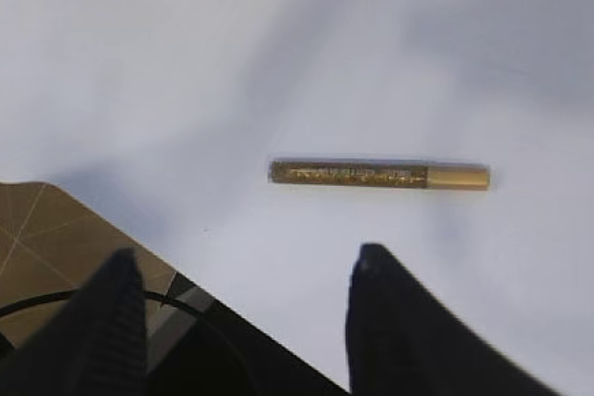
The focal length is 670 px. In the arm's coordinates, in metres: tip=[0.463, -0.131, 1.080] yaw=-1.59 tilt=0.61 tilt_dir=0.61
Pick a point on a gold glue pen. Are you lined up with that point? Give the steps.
Gold glue pen: at (287, 171)
Where the gripper would land, going straight down: (420, 190)
Offset right in the image ≈ -0.081 m
Offset up in the image ≈ 0.011 m
Image right, in the arm's axes = (cos(yaw), sin(yaw)) = (cos(-1.59), sin(-1.59)) = (-0.019, -1.000)
Image up, in the arm's axes = (-sin(yaw), cos(yaw)) = (1.000, -0.019)
Move = offset right × image right + offset up × image up = -0.081 × (-0.019, -1.000) + 0.011 × (1.000, -0.019) = (0.013, 0.081) m
Goal = tip + move = (0.463, -0.131) + (0.013, 0.081) = (0.476, -0.050) m
Distance to move = √(0.013² + 0.081²) = 0.082 m
Lined up (within 0.02 m)? 0.082 ≥ 0.02, so no
